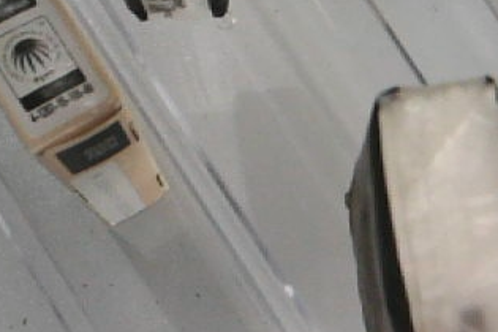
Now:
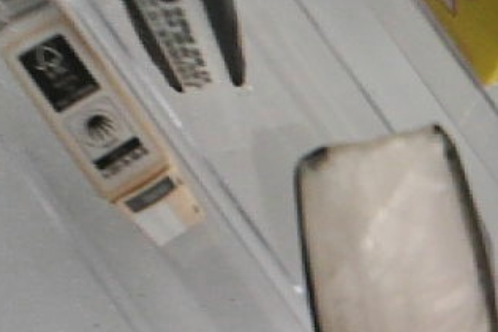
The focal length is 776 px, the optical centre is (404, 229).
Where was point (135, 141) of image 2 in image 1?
[76, 75]
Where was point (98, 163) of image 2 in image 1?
[26, 102]
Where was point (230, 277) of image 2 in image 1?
[198, 270]
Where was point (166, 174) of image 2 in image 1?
[117, 120]
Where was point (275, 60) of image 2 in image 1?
[268, 15]
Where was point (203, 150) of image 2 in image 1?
[174, 116]
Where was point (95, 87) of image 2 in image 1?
[30, 4]
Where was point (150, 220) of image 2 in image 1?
[95, 186]
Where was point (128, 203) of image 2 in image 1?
[63, 157]
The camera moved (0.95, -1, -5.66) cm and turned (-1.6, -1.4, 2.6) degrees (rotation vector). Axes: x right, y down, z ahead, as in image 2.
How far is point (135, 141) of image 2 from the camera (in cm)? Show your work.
In image 1: (76, 75)
Lens distortion: small
Without the rotation = (76, 75) rotated by (1.6, 1.4, -2.6) degrees = (89, 69)
Shift in y = 69 - 141 = -72 px
Pixels from centre = 69 - 229 = -160 px
Depth = (focal length · move down - pixels from centre · move ahead) / shift = (776 · (-1) - (-160) · (-5.66)) / (-72) = (-776 - 905.6) / (-72) = -1681.6 / (-72) = 23.4 cm
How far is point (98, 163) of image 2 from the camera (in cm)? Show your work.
In image 1: (26, 102)
Lens distortion: small
Without the rotation = (26, 102) rotated by (1.6, 1.4, -2.6) degrees = (42, 98)
Shift in y = 98 - 163 = -65 px
Pixels from centre = 98 - 229 = -131 px
Depth = (focal length · move down - pixels from centre · move ahead) / shift = (776 · (-1) - (-131) · (-5.66)) / (-65) = (-776 - 741.46) / (-65) = -1517.46 / (-65) = 23.3 cm
